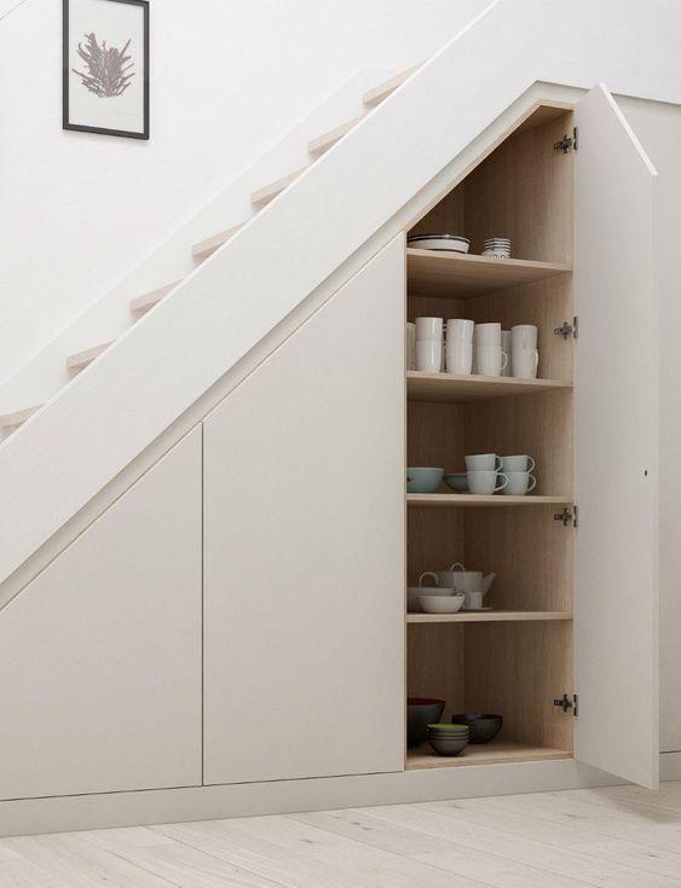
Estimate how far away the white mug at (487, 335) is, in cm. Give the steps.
Edge pixels: (474, 334), (501, 334)
Actual span ≈ 7.3 cm
Span in pixels = 501 - 474 = 27 px
Focal length ≈ 1340 px
Depth = focal length * actual span / span in pixels = 1340 * 7.3 / 27 = 362.3 cm
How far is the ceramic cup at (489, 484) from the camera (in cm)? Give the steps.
Edge pixels: (467, 482), (506, 482)
Actual span ≈ 10.7 cm
Span in pixels = 506 - 467 = 39 px
Depth = focal length * actual span / span in pixels = 1340 * 10.7 / 39 = 367.6 cm
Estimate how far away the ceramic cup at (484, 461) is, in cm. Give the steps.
Edge pixels: (464, 462), (499, 462)
Actual span ≈ 9.3 cm
Span in pixels = 499 - 464 = 35 px
Depth = focal length * actual span / span in pixels = 1340 * 9.3 / 35 = 356.1 cm
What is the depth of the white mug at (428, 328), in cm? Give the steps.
Edge pixels: (415, 329), (444, 329)
Actual span ≈ 7.6 cm
Span in pixels = 444 - 415 = 29 px
Depth = focal length * actual span / span in pixels = 1340 * 7.6 / 29 = 351.2 cm
